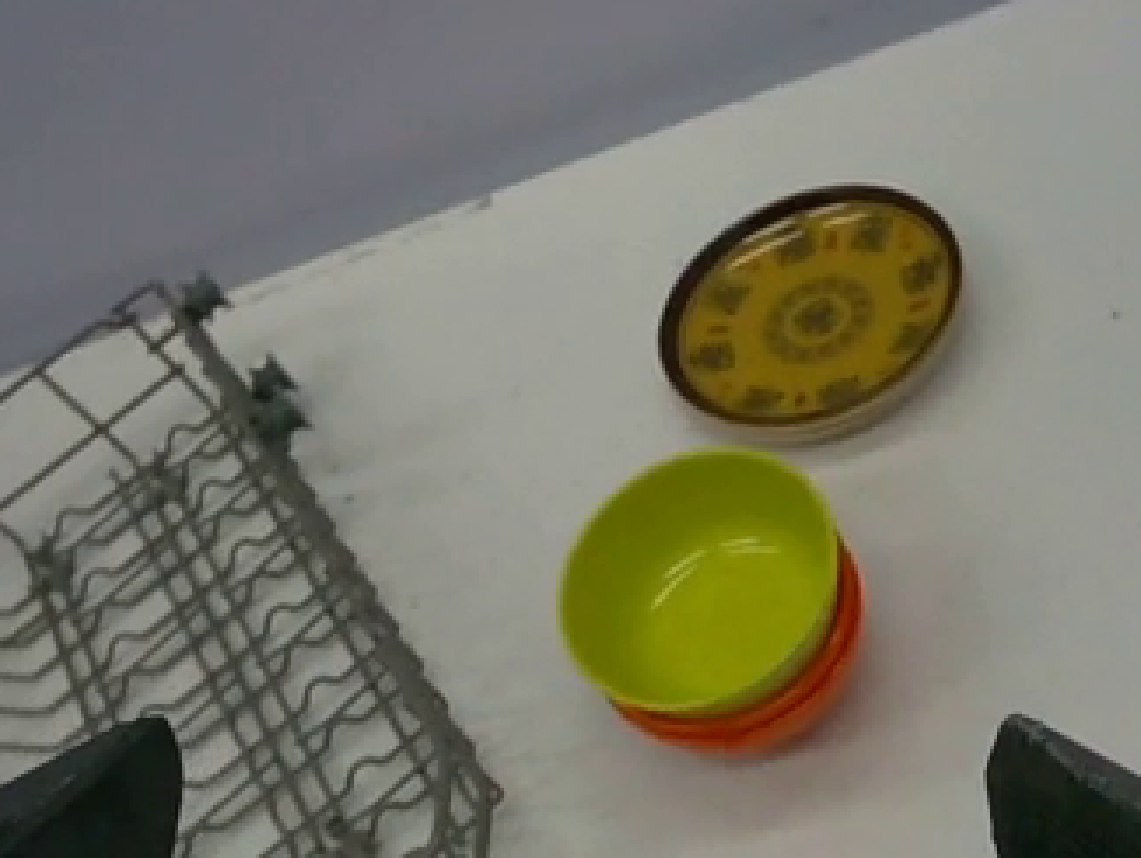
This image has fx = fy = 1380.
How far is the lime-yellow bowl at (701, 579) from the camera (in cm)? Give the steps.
Actual size ≈ 10.7 cm
Opposite edges: (565, 583), (838, 583)
Size in pixels = 838 - 565 = 273 px
Distance = focal length × actual size / size in pixels = 1380 × 10.7 / 273 = 54.1 cm
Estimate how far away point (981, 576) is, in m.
0.57
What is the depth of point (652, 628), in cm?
56.0
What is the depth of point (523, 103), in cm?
82.5
